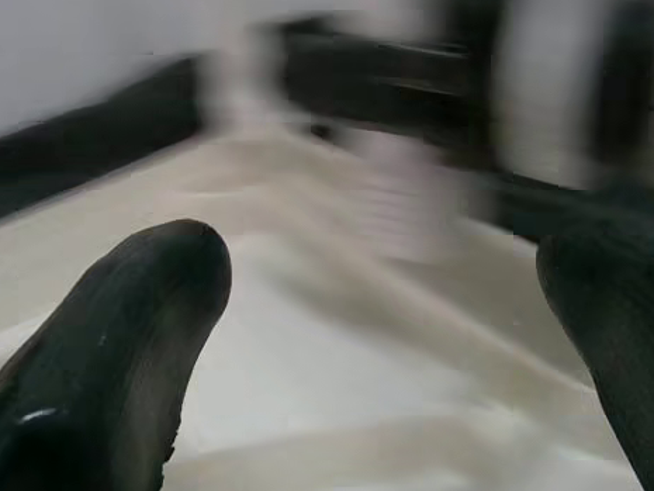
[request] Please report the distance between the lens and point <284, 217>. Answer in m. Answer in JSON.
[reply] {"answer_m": 0.304}
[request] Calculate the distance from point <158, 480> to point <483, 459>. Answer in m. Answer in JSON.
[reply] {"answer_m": 0.129}
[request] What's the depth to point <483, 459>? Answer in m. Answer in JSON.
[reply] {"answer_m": 0.179}
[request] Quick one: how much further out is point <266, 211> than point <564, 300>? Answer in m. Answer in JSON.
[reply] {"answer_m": 0.219}
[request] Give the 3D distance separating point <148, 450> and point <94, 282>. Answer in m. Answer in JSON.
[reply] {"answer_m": 0.022}
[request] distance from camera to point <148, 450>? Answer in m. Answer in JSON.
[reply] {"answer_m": 0.071}
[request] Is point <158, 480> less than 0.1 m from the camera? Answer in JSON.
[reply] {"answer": true}
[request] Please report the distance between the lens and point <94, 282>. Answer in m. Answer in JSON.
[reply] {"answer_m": 0.071}
